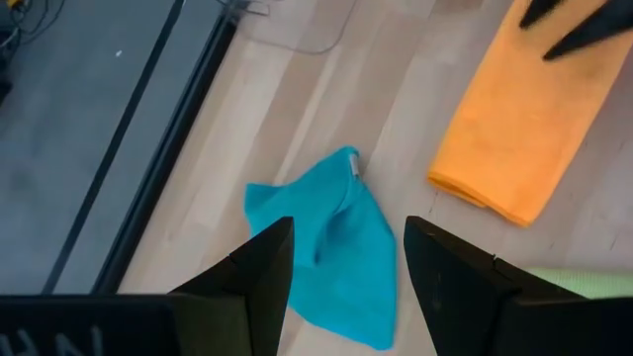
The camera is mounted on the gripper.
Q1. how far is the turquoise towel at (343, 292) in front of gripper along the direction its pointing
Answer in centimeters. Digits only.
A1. 14.1

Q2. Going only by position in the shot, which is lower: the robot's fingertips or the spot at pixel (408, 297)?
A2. the spot at pixel (408, 297)

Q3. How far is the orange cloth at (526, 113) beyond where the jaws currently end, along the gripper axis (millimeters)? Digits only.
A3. 193

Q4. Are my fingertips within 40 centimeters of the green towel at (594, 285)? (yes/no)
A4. yes

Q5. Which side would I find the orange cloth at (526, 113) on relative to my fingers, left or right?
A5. right

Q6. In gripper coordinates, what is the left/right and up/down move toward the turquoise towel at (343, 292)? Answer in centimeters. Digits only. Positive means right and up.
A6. (1.1, -13.8)

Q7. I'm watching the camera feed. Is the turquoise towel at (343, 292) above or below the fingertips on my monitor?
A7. below

